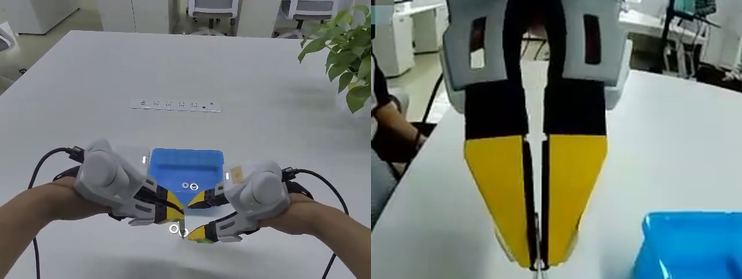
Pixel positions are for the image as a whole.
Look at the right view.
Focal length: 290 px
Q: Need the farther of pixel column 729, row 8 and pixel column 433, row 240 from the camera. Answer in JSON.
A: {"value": "pixel column 729, row 8"}
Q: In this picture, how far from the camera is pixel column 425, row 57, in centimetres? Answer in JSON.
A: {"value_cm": 359}
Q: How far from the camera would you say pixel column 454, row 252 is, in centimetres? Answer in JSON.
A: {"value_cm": 21}
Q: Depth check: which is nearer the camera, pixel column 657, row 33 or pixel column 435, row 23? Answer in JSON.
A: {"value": "pixel column 657, row 33"}
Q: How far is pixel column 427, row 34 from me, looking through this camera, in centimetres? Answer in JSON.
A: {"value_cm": 354}
